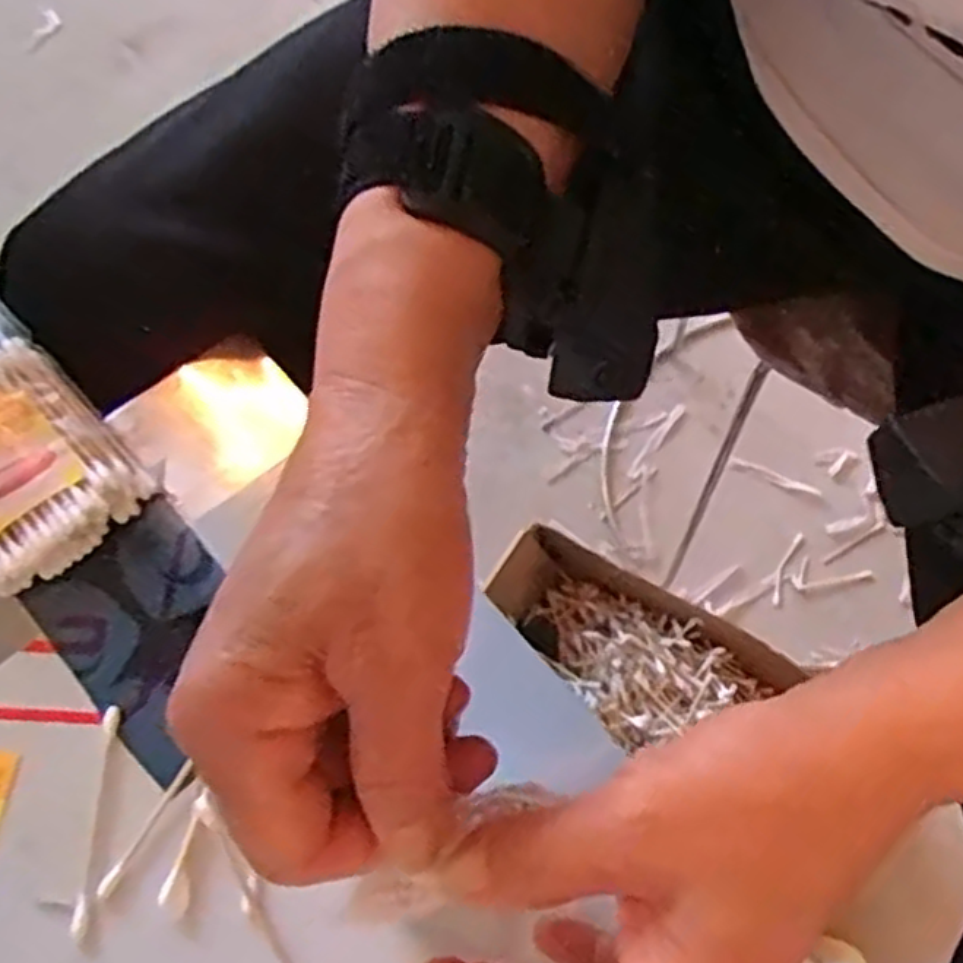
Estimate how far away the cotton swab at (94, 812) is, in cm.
30.6
